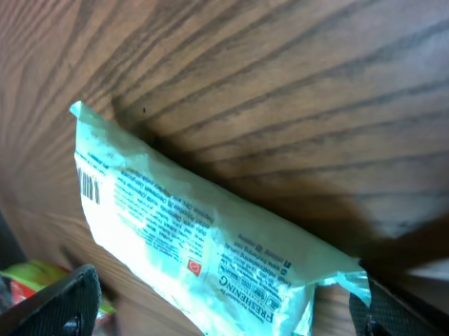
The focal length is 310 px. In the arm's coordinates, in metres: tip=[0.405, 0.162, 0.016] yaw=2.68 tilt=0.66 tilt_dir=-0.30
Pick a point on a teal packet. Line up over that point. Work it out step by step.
Teal packet: at (234, 265)
Where the gripper would land: (226, 280)
Error right in the picture ≈ 0.000 m
Error up in the picture ≈ 0.006 m
Picture right, in the arm's axes = (cos(yaw), sin(yaw)) = (cos(2.68), sin(2.68)) = (-0.895, 0.445)
Picture up, in the arm's axes = (-sin(yaw), cos(yaw)) = (-0.445, -0.895)
Move = error right * picture right + error up * picture up = 0.000 * (-0.895, 0.445) + 0.006 * (-0.445, -0.895) = (-0.003, -0.005) m
Goal = tip + move = (0.405, 0.162) + (-0.003, -0.005) = (0.402, 0.157) m
Distance to move = sqrt((-0.003)^2 + (-0.005)^2) = 0.006 m
Lined up before moving (within 0.02 m)? 0.006 < 0.02, so yes
